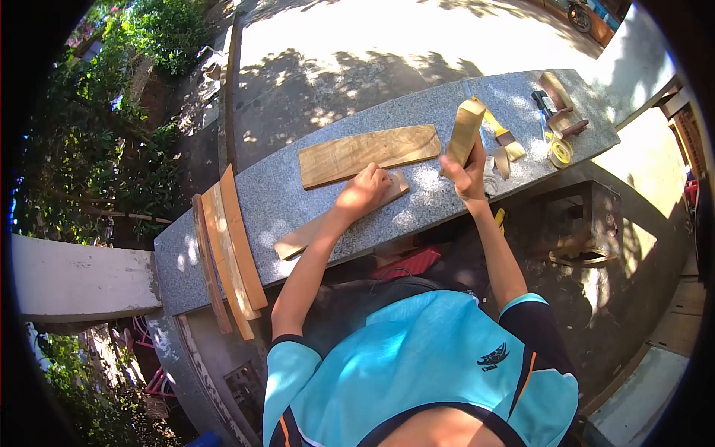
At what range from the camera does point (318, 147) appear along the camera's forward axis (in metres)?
0.490

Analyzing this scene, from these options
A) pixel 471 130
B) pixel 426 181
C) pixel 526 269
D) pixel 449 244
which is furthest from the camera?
pixel 526 269

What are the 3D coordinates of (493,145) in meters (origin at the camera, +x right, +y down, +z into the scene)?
(0.295, -0.191, 0.427)

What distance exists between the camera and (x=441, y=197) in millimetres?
437

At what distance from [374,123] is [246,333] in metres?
0.600

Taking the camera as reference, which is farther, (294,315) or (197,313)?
(197,313)

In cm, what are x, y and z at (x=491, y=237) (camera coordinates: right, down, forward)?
(20.4, 1.1, 32.1)

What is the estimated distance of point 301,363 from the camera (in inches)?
10.22

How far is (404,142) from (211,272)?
58.7 centimetres

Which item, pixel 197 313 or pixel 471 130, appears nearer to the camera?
pixel 471 130

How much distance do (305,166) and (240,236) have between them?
0.230 m

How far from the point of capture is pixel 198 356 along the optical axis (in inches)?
23.67

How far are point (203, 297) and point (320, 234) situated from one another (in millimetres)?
461

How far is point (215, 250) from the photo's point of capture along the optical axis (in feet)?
1.756

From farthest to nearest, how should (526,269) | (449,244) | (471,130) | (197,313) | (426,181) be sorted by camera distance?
(526,269) → (197,313) → (449,244) → (426,181) → (471,130)

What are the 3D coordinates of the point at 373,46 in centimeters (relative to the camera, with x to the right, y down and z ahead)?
(10.5, -166.8, 156.8)

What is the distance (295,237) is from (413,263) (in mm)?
327

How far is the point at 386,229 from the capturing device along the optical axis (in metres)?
0.452

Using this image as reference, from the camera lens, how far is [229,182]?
52.6 cm

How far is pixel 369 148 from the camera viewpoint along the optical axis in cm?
46.4

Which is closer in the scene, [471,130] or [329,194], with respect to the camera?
[471,130]

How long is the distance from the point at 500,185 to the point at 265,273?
22.03 inches

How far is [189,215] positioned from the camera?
591 millimetres
